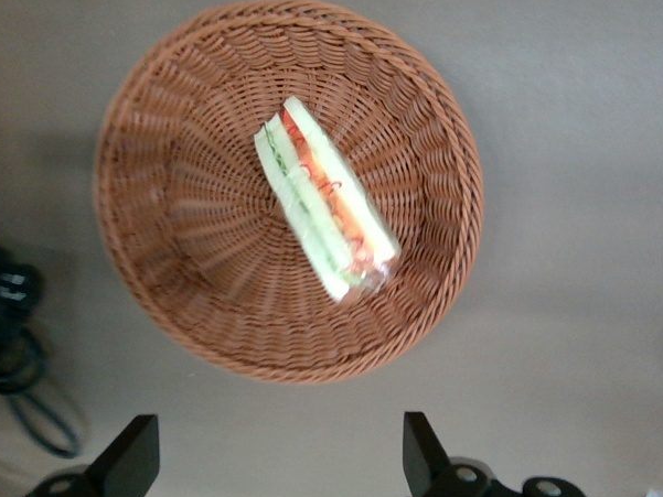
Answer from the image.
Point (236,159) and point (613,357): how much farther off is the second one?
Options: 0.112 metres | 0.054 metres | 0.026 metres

0.054 metres

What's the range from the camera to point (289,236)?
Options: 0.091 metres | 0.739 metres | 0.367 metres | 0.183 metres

0.367 metres

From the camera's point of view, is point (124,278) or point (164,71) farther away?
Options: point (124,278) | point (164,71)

point (124,278)

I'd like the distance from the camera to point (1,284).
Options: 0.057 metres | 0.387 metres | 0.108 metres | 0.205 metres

0.387 metres

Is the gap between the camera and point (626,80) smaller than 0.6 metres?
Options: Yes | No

Yes

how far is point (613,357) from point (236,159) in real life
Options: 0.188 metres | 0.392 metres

0.392 metres

